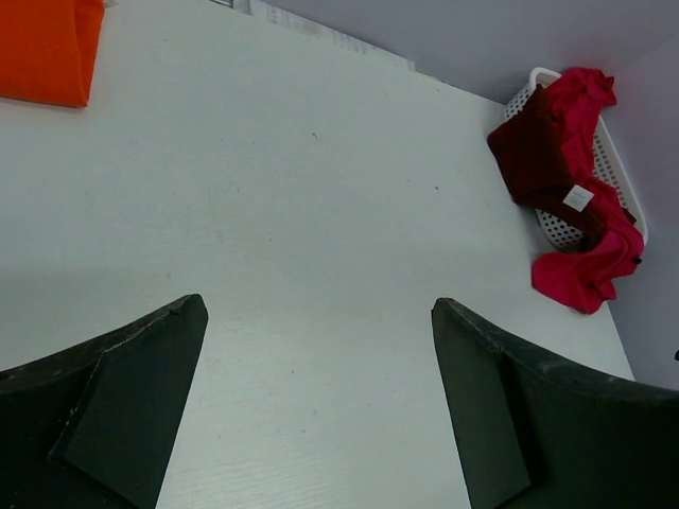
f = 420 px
depth at point (487,298): 59.8 cm
lens-to-point (85,117) distance: 38.5 cm
distance from camera to point (550,156): 67.0 cm
camera depth of point (103,69): 41.0 cm
direct distance point (290,376)–point (103,69): 35.6 cm
Distance (point (94,452), point (85,117)): 39.1 cm
estimated depth of point (94,452): 8.4 cm
point (487,298) → point (334,401) length: 29.6 cm
